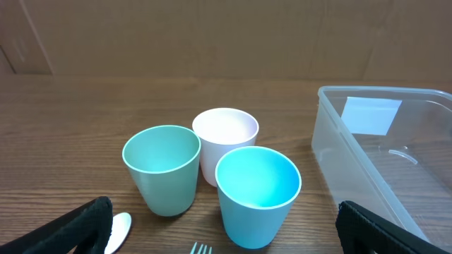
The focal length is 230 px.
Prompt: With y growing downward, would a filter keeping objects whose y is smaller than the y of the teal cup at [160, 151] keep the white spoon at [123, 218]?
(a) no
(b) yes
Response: a

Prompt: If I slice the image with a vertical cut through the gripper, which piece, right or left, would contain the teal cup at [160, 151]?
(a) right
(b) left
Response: b

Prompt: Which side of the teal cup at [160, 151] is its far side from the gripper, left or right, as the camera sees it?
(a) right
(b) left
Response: b

